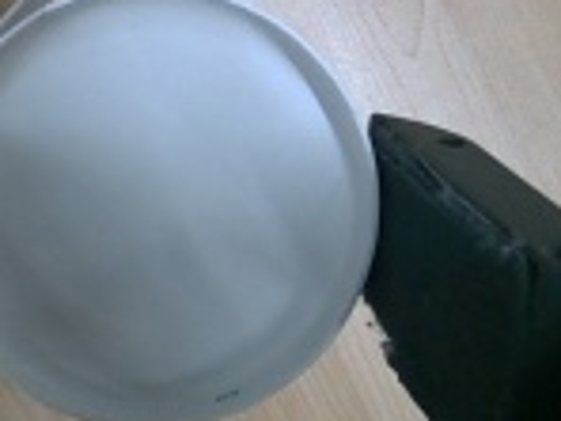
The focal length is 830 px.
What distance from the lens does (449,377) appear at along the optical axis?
0.291 feet

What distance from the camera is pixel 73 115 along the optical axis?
0.09m

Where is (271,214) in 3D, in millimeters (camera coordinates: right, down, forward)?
(-1, 0, 93)

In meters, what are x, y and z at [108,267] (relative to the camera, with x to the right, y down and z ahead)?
(-0.019, 0.006, 0.090)

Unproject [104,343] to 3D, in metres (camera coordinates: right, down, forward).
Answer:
(-0.020, 0.015, 0.092)

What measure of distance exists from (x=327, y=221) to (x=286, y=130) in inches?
0.44

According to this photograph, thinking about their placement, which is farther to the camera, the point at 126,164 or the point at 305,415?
the point at 305,415

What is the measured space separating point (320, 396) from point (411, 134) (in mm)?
225

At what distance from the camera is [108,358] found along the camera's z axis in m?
0.09

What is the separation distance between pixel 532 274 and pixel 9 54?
0.05m

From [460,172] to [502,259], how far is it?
0.02 metres

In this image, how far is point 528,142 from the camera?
31.0 centimetres

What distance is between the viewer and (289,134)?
0.09 metres

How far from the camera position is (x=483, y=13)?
29.8 cm

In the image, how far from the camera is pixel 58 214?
0.288ft

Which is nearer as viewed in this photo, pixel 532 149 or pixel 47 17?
pixel 47 17

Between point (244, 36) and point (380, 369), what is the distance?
0.793 ft

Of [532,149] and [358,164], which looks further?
[532,149]

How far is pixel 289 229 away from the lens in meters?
0.09

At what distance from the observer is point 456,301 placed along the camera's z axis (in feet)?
0.28

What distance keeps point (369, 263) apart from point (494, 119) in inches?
8.68
